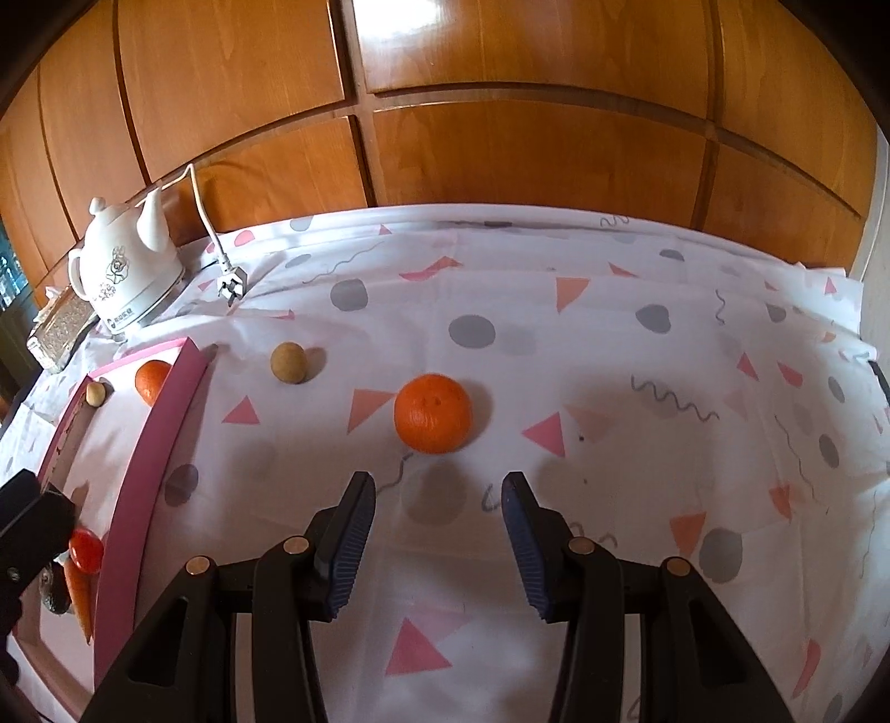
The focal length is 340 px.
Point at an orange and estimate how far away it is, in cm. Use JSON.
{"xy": [434, 410], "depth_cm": 15.3}
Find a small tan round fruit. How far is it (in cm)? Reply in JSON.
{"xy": [288, 362], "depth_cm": 20.4}
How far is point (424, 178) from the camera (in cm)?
32.5
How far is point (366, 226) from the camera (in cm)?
34.7
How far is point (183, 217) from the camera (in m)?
0.370
